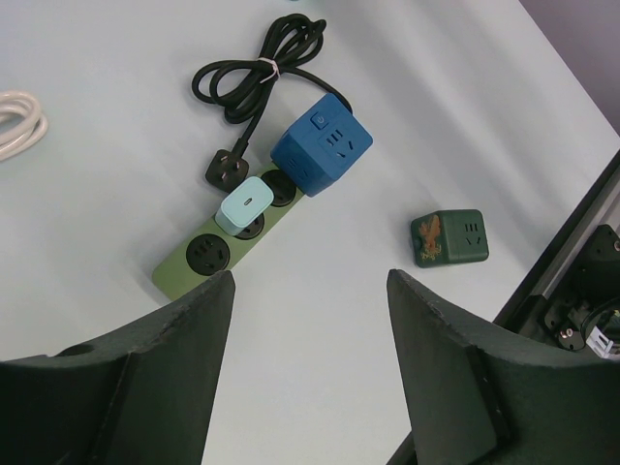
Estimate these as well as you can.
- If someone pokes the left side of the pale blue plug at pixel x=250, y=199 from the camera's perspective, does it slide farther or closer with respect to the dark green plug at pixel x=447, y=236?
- closer
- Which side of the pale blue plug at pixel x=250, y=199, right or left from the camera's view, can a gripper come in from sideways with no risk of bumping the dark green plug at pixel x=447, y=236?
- left
